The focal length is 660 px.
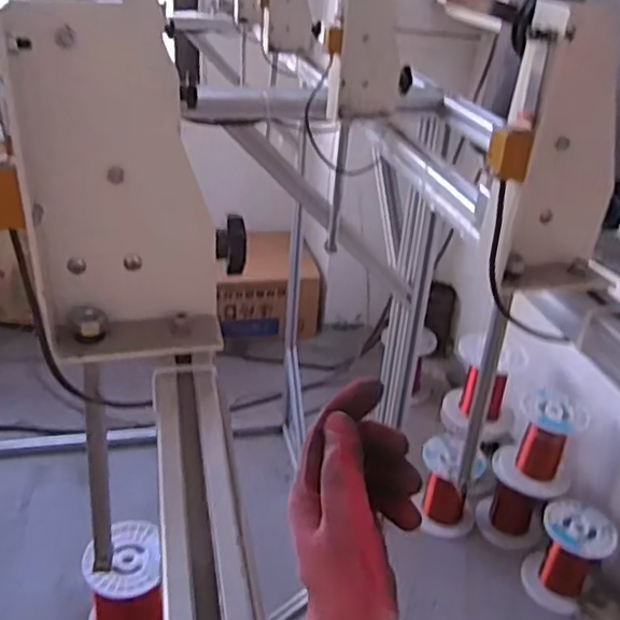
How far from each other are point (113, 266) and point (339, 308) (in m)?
2.222

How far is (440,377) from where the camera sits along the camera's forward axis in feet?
7.656

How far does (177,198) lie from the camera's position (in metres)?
0.333

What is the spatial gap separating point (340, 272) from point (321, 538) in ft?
7.148

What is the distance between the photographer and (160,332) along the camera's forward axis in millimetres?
351

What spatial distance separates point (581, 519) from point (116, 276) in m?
1.592

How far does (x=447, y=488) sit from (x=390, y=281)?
1022mm

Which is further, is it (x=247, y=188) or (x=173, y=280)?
(x=247, y=188)

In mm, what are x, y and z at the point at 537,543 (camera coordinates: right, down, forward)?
(592, 607, 1766)

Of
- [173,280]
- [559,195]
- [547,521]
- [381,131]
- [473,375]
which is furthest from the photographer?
[473,375]

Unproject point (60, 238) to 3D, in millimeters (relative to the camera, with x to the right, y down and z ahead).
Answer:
(-126, -36, 326)

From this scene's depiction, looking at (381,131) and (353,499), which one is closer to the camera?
(353,499)

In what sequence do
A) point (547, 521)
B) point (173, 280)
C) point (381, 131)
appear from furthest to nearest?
point (547, 521) > point (381, 131) > point (173, 280)

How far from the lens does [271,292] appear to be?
8.164ft

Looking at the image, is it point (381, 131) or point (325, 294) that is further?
point (325, 294)

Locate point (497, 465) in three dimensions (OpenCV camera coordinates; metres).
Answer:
(0.525, 0.435, 1.882)

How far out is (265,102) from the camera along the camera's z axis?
83.9cm

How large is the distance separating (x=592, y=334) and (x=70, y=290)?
1.021 feet

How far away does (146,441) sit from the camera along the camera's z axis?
7.118 ft

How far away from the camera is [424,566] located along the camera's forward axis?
74.14 inches

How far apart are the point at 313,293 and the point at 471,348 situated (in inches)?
31.68

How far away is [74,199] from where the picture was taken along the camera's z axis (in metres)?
0.316

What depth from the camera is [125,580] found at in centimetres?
144.2
